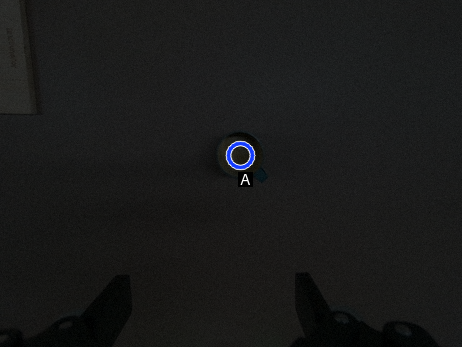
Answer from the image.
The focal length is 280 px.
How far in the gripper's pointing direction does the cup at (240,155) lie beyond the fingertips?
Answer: approximately 418 millimeters
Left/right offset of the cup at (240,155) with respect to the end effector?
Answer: 30 millimeters right
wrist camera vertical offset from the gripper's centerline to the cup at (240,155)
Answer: 52 millimeters up
